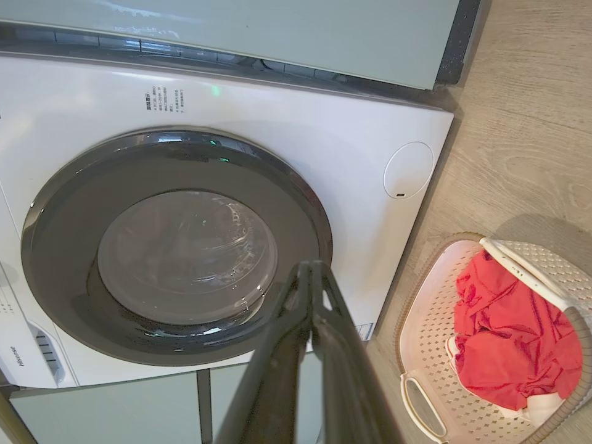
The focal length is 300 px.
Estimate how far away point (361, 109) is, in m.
0.493
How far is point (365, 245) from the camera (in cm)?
64.4
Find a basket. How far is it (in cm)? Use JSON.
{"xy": [470, 417], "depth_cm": 45.0}
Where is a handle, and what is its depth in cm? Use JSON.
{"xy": [524, 270], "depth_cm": 32.0}
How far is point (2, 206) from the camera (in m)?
0.406
